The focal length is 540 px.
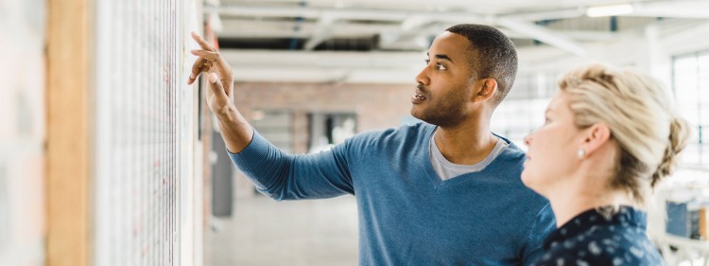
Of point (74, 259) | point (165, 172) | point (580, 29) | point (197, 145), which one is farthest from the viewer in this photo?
point (580, 29)

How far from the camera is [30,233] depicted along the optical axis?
432 millimetres

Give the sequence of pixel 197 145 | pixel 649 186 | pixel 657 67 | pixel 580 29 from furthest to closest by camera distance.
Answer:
pixel 580 29
pixel 657 67
pixel 197 145
pixel 649 186

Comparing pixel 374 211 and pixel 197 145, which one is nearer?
pixel 374 211

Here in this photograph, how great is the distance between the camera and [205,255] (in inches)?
250

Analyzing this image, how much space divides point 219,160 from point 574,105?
8158 millimetres

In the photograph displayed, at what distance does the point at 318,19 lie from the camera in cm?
802

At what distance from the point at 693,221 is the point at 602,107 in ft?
12.8

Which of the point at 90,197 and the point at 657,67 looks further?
the point at 657,67

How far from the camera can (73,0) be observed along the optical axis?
464 millimetres

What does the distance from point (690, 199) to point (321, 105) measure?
953cm

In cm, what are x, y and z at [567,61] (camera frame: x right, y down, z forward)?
(391, -132, 993)

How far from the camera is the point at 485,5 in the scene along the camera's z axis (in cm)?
618

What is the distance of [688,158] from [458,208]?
8668mm

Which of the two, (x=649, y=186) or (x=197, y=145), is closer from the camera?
(x=649, y=186)

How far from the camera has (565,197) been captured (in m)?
1.05

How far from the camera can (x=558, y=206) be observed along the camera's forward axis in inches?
41.9

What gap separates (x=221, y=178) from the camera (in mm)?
8828

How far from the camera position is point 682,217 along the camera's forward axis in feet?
13.9

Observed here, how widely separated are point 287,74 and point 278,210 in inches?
127

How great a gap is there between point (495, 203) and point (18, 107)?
46.7 inches

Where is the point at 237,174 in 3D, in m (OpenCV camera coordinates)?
(-2.69, 0.96, 12.45)

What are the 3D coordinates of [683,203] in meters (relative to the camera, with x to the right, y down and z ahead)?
(2.54, 0.55, 4.16)
